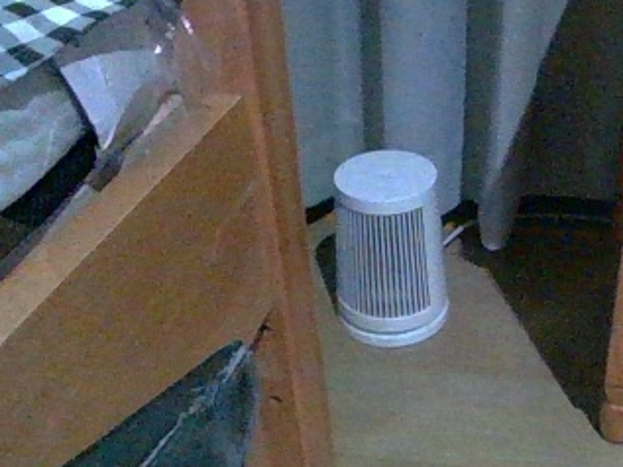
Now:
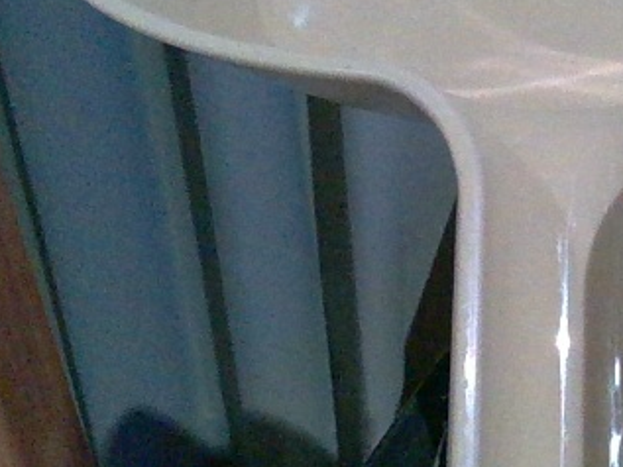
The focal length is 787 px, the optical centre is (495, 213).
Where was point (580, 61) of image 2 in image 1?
out of view
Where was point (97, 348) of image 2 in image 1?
hidden
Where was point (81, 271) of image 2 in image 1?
hidden
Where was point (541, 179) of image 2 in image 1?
out of view
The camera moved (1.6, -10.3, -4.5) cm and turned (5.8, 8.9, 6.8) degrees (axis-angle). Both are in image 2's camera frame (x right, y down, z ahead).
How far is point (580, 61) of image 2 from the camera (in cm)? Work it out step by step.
In image 1: out of view, so can't triangulate
Depth ≈ 17.1 cm
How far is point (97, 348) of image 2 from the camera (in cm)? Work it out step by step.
In image 1: hidden, so can't triangulate
Depth ≈ 84.0 cm
